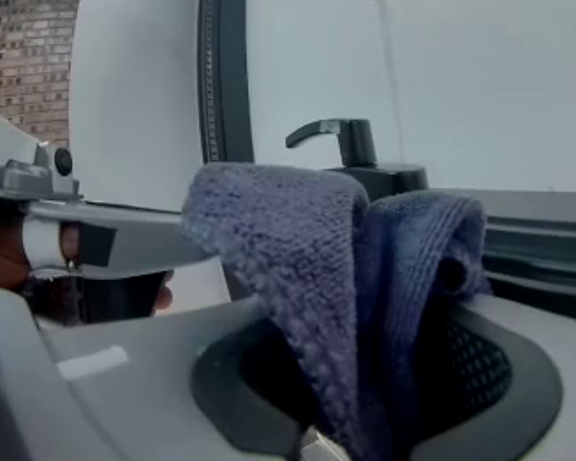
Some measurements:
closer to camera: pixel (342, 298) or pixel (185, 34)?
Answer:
pixel (342, 298)
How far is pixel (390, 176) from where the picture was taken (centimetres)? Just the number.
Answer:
14.6
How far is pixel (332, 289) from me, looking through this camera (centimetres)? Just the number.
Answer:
7.6
